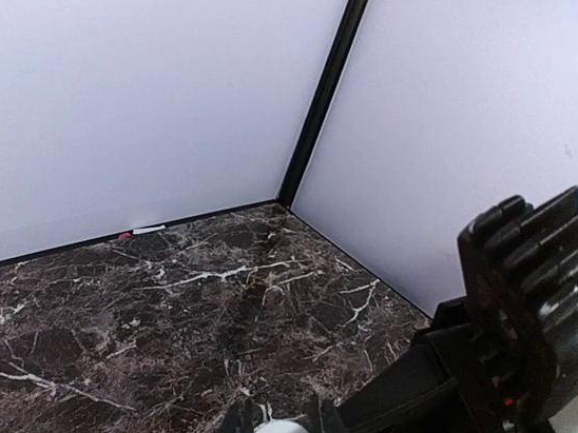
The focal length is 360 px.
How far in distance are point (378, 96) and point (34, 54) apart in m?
0.629

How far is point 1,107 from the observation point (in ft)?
1.105

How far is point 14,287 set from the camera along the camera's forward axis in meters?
0.381

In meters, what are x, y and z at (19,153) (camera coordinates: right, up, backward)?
(-0.358, 0.087, -0.385)

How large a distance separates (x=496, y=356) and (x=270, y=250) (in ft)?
1.861

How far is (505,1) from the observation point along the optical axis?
498 mm

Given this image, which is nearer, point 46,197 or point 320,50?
point 46,197

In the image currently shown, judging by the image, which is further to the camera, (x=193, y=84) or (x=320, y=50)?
(x=320, y=50)

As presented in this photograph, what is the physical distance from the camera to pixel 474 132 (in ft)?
1.965

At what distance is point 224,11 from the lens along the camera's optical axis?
50.5cm

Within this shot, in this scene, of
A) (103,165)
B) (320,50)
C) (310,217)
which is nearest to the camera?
(103,165)

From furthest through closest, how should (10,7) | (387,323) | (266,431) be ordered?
(387,323) > (10,7) > (266,431)

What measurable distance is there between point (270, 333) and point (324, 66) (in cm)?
57.2

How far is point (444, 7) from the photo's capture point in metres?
0.579

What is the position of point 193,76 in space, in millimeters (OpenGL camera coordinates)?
(-151, 226, -538)

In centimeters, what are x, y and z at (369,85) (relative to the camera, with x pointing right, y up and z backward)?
(17.3, 27.8, -72.6)

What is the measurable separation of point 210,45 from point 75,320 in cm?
45.1

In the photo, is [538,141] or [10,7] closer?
[10,7]

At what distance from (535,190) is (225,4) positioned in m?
0.607

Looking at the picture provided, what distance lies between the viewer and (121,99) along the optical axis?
1.538 feet

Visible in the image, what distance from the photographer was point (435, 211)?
0.678 m

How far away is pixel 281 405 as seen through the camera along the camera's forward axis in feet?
1.280

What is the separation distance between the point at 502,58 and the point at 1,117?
78.5 centimetres
